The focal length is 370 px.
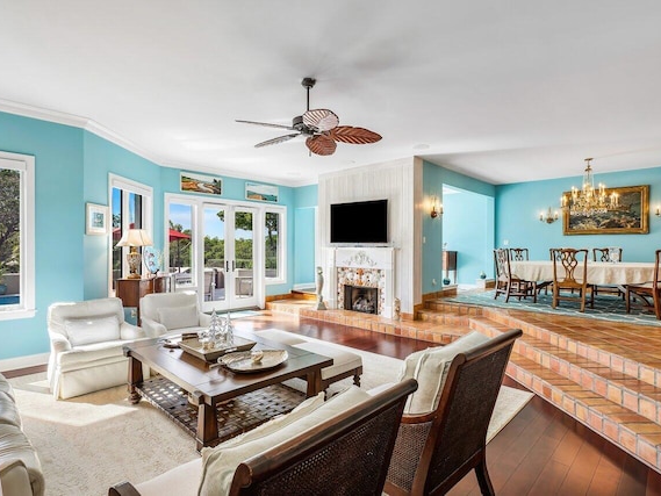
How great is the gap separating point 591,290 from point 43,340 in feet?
24.1

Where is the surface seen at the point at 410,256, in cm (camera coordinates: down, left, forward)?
(13, -133, 613)

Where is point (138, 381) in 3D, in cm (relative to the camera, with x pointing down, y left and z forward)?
(119, 170, 335)

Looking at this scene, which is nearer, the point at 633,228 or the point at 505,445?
the point at 505,445

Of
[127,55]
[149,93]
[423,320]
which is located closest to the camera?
[127,55]

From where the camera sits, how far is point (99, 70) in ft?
10.5

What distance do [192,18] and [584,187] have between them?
20.1 ft

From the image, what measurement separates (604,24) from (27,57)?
426cm

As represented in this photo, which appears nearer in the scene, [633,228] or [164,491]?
[164,491]

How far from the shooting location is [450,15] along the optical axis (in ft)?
7.73

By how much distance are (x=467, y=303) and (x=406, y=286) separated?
3.63 ft

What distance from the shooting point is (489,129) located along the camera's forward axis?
4.63m

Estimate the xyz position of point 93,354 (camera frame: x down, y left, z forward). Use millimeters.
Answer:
(967, 2141, 3425)

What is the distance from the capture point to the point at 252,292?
8.19 metres

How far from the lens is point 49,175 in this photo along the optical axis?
4.32 meters

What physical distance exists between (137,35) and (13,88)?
6.39 ft

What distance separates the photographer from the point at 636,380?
3093 millimetres

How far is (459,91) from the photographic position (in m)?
3.50

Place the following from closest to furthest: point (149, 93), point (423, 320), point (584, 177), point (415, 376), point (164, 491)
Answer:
point (164, 491) → point (415, 376) → point (149, 93) → point (423, 320) → point (584, 177)

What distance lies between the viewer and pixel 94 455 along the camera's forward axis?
2.48 metres

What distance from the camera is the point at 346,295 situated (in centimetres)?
718

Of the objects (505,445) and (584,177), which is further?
(584,177)

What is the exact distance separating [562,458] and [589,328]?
99.8 inches
